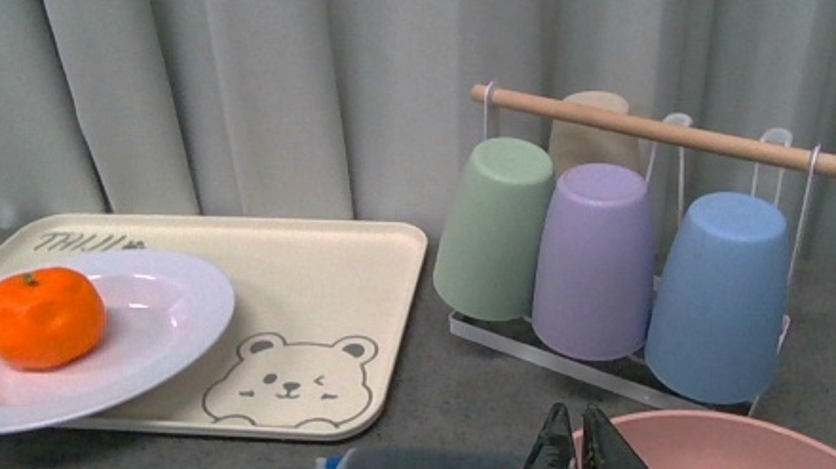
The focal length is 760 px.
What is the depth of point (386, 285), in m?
0.64
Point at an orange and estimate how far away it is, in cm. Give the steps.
Location: (42, 316)
Edge pixels: (33, 270), (55, 366)
Size in the image = √((55 - 33)² + (366 - 270)²) = 98 px
True size ≈ 7.1 cm
Distance from the camera = focal length · true size / size in the image = 760 · 7.1 / 98 = 55.1 cm
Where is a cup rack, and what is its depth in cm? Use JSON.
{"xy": [629, 376], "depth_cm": 53.3}
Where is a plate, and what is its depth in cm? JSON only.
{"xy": [170, 302], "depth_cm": 59.6}
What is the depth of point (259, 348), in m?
0.57
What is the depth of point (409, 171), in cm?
67.9
